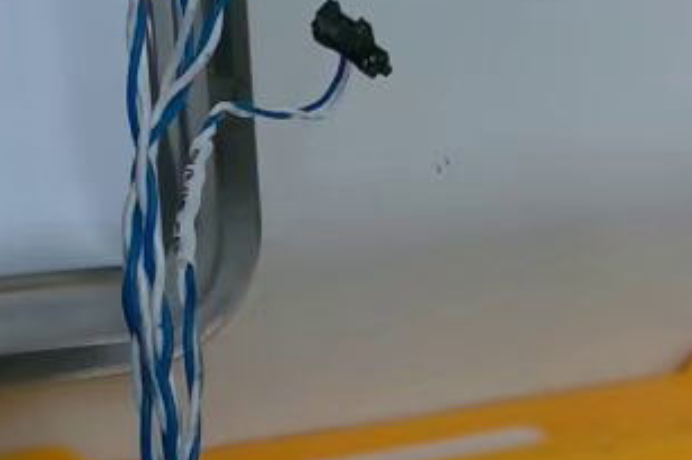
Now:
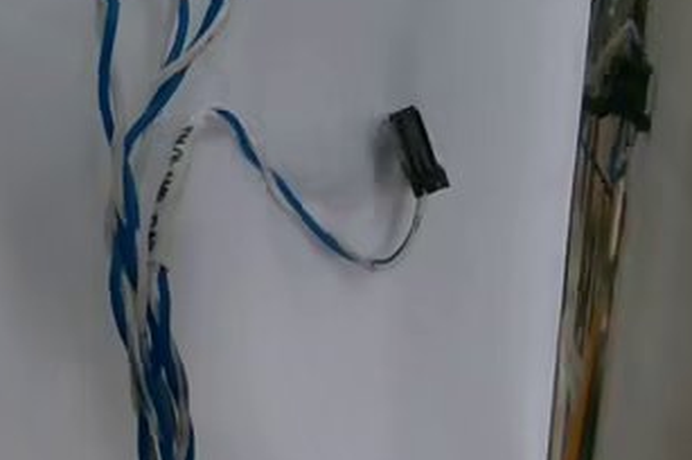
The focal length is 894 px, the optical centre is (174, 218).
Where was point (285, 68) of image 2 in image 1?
out of view
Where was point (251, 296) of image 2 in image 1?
out of view
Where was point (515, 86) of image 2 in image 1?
out of view
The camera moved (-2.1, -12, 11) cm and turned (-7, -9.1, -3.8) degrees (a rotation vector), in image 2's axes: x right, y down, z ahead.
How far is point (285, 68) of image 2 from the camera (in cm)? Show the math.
In image 1: out of view, so can't triangulate
Depth ≈ 11.7 cm
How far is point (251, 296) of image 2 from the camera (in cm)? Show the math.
In image 1: out of view, so can't triangulate
Depth ≈ 12.9 cm
